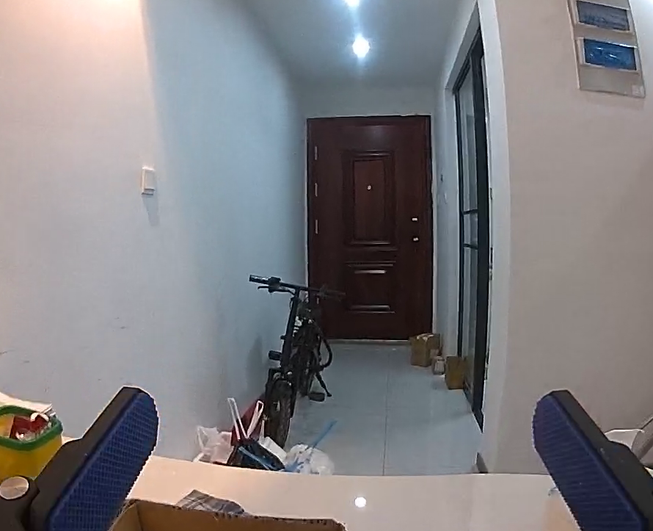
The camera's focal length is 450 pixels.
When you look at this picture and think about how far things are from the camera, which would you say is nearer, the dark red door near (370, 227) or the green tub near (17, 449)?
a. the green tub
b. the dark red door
a.
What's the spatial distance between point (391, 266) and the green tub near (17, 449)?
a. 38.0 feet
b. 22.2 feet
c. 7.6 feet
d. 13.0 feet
d.
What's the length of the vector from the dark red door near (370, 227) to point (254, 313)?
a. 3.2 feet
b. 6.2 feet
b.
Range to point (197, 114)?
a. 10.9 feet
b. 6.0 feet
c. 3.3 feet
b.
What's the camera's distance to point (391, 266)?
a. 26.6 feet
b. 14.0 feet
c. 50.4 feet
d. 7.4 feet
b.
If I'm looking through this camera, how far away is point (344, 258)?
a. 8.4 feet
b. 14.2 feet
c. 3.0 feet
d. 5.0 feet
b.
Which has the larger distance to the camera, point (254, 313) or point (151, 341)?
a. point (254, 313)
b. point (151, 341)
a.
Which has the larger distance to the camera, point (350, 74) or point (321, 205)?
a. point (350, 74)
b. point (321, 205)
b.
